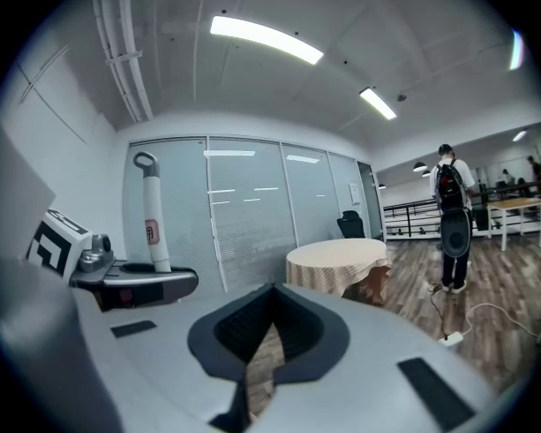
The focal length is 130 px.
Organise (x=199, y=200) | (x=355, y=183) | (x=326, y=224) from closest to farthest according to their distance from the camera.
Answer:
(x=199, y=200) < (x=326, y=224) < (x=355, y=183)

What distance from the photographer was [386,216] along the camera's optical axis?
3.504m

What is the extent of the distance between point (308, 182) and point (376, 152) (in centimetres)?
282.2

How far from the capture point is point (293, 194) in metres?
1.940

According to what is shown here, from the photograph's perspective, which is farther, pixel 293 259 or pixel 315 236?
pixel 315 236

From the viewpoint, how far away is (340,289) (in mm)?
796

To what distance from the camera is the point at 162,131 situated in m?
1.290

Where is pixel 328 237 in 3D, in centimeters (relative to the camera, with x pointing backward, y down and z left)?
(-216.1, 35.8, -100.4)

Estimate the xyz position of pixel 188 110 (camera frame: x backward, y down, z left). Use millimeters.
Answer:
(-1425, -1509, 1174)

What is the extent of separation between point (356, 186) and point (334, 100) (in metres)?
1.948

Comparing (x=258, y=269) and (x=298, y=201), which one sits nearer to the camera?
(x=258, y=269)

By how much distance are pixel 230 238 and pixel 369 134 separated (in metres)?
4.543

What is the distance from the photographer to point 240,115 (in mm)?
1730

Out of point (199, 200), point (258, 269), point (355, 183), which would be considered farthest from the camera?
point (355, 183)

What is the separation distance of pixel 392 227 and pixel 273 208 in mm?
4086

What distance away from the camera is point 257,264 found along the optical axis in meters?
1.641

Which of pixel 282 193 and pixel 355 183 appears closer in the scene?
pixel 282 193

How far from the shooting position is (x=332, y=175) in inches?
91.98

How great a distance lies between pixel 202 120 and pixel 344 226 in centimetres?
261.2

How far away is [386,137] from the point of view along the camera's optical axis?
8.385 feet

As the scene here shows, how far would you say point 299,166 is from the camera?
2.040m

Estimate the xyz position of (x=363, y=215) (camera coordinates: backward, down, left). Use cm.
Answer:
(-267.6, -3.4, -212.7)

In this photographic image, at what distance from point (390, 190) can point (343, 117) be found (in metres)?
3.689
